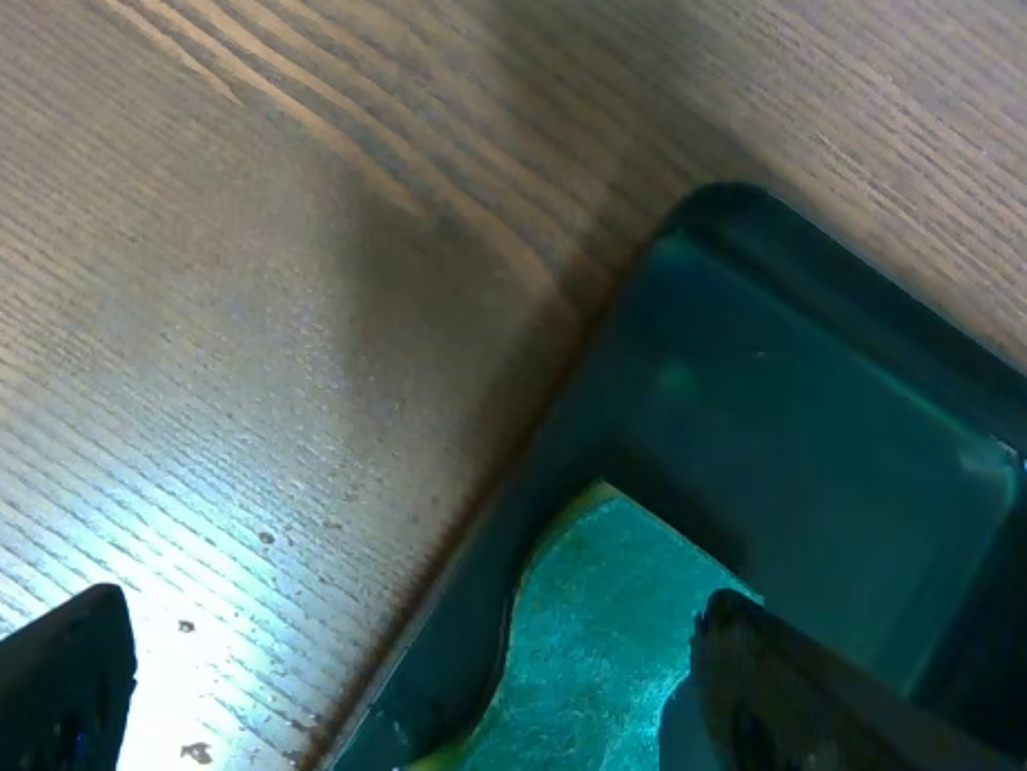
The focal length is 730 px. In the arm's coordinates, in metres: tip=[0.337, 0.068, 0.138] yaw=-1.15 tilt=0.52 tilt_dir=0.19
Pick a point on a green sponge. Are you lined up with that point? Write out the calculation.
Green sponge: at (620, 582)
Going straight down, the gripper lands at: (354, 491)
Gap right in the image ≈ 0.081 m
Gap up in the image ≈ -0.025 m
Image right, in the arm's axes = (cos(yaw), sin(yaw)) = (cos(-1.15), sin(-1.15)) = (0.408, -0.913)
Image up, in the arm's axes = (-sin(yaw), cos(yaw)) = (0.913, 0.408)
Move = gap right × image right + gap up × image up = 0.081 × (0.408, -0.913) + (-0.025) × (0.913, 0.408) = (0.010, -0.084) m
Target = tip + move = (0.337, 0.068) + (0.010, -0.084) = (0.347, -0.016) m
Distance to move = √(0.010² + (-0.084)²) = 0.085 m
Lined up (within 0.02 m)? 0.085 ≥ 0.02, so no
